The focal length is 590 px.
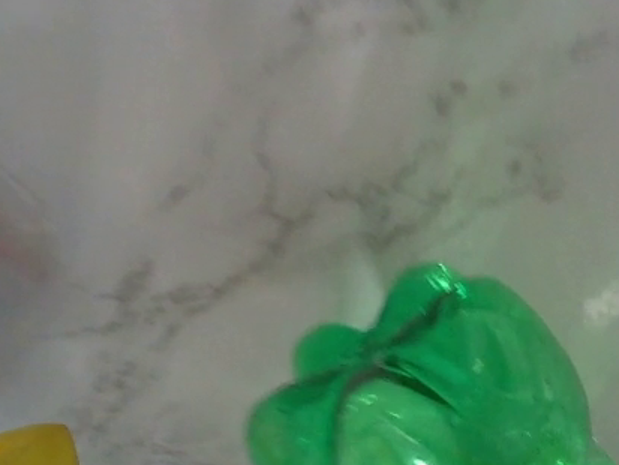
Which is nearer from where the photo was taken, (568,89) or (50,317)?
(568,89)

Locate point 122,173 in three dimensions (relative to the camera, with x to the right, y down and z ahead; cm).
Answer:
(-4.5, -1.4, 14.5)

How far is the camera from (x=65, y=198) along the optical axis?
150 millimetres

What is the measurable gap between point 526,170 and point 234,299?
0.250 feet

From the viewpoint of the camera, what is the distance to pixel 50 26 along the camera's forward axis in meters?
0.140

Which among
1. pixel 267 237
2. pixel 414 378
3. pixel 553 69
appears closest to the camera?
pixel 414 378

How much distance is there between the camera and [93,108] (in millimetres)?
143

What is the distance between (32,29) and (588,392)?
0.517ft

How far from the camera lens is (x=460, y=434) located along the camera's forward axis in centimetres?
9.6

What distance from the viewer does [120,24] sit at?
137mm

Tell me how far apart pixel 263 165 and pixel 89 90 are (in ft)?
0.146

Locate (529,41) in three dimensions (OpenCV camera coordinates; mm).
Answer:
(47, -41, 122)

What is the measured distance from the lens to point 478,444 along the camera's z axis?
96 mm

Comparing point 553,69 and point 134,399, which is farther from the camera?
point 134,399

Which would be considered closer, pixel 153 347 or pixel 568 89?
pixel 568 89

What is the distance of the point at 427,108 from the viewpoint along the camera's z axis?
5.10 inches

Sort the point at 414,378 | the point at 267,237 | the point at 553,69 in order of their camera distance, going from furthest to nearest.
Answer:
the point at 267,237 → the point at 553,69 → the point at 414,378

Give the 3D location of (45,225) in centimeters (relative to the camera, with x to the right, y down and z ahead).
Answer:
(-6.6, -0.2, 15.2)

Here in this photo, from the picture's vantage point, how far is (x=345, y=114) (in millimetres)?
133

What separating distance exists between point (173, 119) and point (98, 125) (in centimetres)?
1.9

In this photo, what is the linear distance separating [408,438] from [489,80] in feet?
0.252

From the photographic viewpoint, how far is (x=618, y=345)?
13.5 cm

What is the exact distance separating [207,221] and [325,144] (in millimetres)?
35
